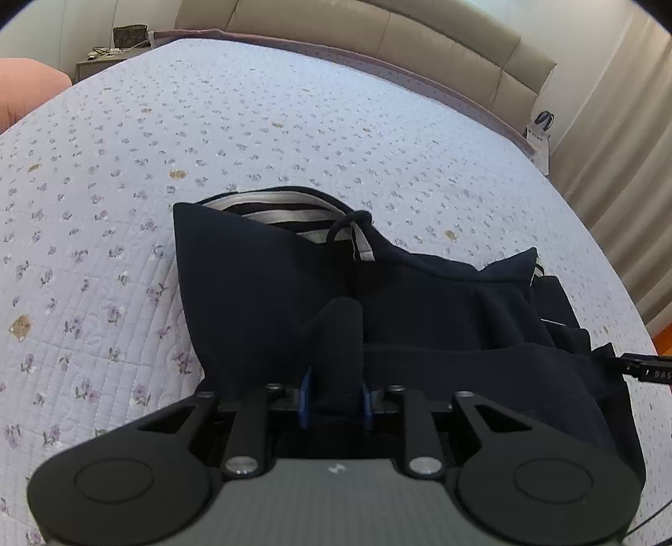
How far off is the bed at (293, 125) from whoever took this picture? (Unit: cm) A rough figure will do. 42
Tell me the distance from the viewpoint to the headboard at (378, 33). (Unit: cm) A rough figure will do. 104
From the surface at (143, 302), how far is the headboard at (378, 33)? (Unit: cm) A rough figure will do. 153
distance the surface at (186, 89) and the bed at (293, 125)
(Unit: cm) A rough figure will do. 24
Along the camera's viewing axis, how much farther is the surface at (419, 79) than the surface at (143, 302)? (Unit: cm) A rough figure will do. 100
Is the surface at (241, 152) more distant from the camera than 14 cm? yes
